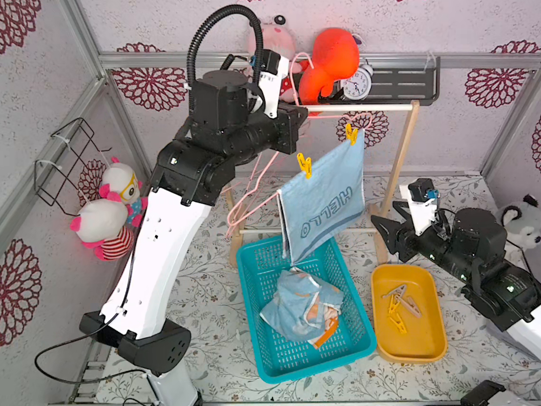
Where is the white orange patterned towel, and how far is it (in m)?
(331, 315), 0.891 m
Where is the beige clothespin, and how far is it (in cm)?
(408, 302), 92.0 cm
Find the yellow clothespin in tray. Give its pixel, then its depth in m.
(396, 320), 0.893 m
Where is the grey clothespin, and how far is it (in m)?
(399, 290), 0.949 m
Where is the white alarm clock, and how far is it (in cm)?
(357, 87), 91.9 cm
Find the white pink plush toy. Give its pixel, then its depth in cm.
(101, 226), 86.8 cm
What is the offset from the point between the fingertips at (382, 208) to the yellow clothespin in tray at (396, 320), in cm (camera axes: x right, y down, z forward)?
8.3, 28.3, 21.0
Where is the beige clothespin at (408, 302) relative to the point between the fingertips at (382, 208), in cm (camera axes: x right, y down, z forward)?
12.0, 24.5, 23.7
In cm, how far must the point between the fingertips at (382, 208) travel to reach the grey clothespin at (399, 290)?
36.0
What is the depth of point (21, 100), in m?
0.709
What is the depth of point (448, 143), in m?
1.182
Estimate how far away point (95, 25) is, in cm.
88.9
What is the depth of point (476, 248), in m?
0.504
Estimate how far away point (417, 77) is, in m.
0.948
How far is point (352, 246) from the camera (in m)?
1.056
